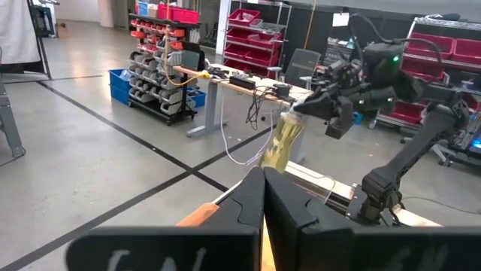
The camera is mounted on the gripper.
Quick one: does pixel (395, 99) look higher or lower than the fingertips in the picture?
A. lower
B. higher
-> B.
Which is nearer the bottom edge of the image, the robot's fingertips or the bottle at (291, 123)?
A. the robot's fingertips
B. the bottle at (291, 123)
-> A.
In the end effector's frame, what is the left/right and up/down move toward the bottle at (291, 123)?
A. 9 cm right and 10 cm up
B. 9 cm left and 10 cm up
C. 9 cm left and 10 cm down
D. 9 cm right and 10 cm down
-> D.
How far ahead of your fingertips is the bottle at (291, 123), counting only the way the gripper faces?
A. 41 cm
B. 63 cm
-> A.
